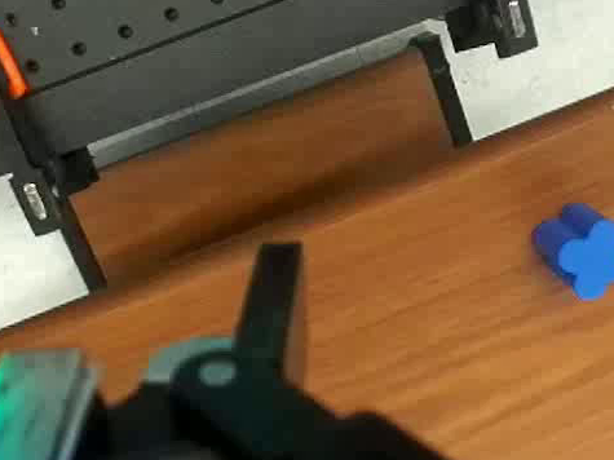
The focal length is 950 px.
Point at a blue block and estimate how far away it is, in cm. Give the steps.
Location: (590, 252)
Endpoints: (560, 214), (609, 286)
Apparent size = √((609 - 560)² + (286 - 214)²) = 87 px
Real size ≈ 4.8 cm
Distance from the camera = focal length · real size / apparent size = 950 · 4.8 / 87 = 52.4 cm
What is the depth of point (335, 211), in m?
0.52
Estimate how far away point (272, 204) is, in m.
1.25
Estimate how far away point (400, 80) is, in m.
1.25
